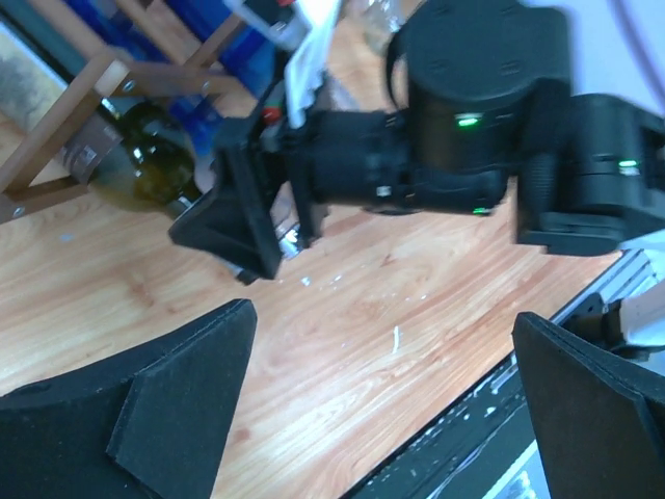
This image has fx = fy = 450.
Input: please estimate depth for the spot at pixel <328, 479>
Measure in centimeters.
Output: ~48.0 cm.
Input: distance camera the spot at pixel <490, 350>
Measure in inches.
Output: ~24.3 in.
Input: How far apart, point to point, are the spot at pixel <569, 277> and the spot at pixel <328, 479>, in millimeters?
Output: ~519 mm.
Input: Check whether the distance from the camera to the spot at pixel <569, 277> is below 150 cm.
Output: Yes.
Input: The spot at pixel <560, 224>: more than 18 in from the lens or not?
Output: No.
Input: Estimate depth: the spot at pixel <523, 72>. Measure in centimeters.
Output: ~16.2 cm.
